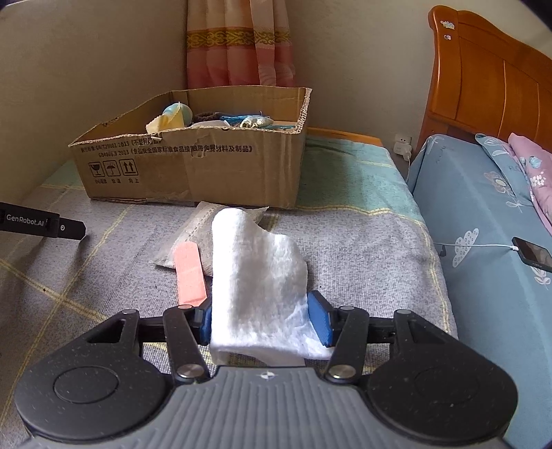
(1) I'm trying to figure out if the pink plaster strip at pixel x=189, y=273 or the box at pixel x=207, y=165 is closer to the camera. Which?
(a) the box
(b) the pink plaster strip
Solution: b
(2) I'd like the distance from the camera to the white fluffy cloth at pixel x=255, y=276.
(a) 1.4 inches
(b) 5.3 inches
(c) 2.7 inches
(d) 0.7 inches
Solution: b
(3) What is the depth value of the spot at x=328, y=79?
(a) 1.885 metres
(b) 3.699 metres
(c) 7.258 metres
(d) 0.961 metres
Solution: d
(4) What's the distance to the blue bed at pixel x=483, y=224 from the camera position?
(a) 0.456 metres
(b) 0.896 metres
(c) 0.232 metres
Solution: a
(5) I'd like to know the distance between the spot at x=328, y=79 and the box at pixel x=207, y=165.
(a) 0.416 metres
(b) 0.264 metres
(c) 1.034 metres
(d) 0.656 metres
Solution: c
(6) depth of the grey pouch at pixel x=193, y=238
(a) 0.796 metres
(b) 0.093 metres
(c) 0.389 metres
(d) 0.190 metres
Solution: d
